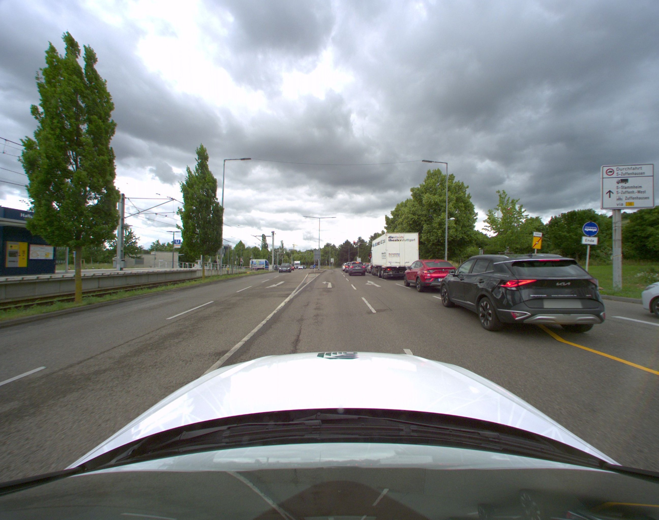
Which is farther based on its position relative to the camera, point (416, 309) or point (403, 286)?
point (403, 286)

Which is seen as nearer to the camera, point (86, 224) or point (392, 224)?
point (86, 224)

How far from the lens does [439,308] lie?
7.57 meters

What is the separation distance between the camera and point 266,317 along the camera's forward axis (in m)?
6.65

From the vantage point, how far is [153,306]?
8.64m

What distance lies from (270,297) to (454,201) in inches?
932

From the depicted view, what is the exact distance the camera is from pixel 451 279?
737 centimetres

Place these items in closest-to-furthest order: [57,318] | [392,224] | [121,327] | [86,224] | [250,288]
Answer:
1. [121,327]
2. [57,318]
3. [86,224]
4. [250,288]
5. [392,224]

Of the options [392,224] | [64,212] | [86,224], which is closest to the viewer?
[86,224]

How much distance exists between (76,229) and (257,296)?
6680mm

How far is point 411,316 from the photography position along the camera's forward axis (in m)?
6.58

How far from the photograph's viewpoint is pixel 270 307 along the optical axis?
8.29 m

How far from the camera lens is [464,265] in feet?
22.8

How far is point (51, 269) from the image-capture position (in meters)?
15.1

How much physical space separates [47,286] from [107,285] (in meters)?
3.83

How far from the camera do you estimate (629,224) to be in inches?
1767

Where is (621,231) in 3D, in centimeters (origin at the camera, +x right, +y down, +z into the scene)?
(5658, -519, 4859)

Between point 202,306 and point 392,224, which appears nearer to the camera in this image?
point 202,306

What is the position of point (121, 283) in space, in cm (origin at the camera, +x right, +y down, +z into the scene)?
(-1590, 189, 1847)

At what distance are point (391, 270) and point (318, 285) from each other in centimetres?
696

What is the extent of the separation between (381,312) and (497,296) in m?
3.13

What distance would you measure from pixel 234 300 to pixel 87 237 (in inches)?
231

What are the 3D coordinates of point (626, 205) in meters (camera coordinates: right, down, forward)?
(11.64, -2.07, 9.80)
